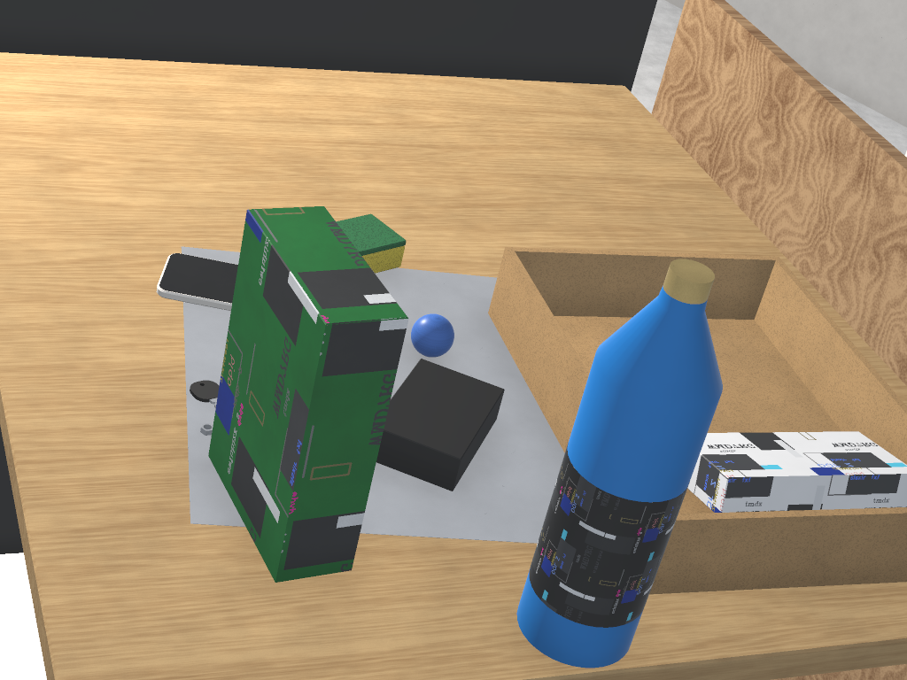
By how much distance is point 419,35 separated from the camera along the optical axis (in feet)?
6.463

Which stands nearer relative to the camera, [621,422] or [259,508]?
[621,422]

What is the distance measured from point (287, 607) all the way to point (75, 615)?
14.8cm

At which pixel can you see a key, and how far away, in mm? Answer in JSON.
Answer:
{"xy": [205, 391], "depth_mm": 1326}

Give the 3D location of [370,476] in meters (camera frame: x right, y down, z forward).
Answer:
(-0.059, 0.098, 1.132)

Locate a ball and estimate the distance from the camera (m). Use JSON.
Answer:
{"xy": [432, 336], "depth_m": 1.425}

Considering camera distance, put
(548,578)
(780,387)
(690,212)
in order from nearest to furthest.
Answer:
(548,578), (780,387), (690,212)

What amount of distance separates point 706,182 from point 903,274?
301 mm

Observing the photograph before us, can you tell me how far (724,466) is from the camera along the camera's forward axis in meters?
1.298

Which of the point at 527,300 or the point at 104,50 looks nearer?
the point at 527,300

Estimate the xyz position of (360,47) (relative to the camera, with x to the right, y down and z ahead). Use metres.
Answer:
(-0.115, -0.361, 1.951)

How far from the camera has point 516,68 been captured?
80.47 inches

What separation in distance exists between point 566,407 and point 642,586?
0.903 feet

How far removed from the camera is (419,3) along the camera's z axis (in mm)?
1945

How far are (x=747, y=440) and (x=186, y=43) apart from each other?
880 mm

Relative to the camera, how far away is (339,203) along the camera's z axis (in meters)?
1.667

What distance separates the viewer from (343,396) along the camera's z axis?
1076mm

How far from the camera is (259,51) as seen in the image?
1.910 m

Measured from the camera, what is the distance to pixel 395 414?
1.302 meters
